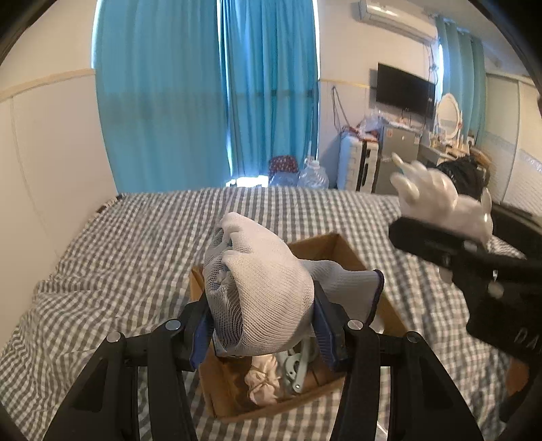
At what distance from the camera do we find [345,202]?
1.621ft

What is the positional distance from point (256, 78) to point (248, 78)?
0.254ft

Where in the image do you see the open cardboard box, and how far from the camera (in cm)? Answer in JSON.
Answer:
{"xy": [342, 249], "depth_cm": 28.4}

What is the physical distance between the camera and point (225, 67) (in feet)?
5.059

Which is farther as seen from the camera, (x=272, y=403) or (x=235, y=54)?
(x=235, y=54)

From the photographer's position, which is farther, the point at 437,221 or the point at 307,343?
the point at 307,343

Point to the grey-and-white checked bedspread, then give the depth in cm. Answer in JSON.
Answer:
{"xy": [136, 244], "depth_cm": 42.2}

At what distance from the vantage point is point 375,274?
0.382ft

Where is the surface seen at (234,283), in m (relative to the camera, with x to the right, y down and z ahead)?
(-0.011, 0.020, 0.079)

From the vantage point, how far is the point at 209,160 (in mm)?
1592

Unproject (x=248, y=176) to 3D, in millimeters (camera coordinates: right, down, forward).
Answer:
(-162, -624, 2280)

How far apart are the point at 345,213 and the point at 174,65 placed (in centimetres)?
124.5

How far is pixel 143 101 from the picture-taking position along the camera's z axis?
716 mm

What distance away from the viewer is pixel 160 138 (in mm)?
917

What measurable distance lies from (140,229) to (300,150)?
6.493 ft

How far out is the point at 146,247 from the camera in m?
0.417

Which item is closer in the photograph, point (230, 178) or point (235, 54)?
point (235, 54)

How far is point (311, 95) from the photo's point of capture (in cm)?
172.5

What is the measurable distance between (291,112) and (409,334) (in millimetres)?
2223
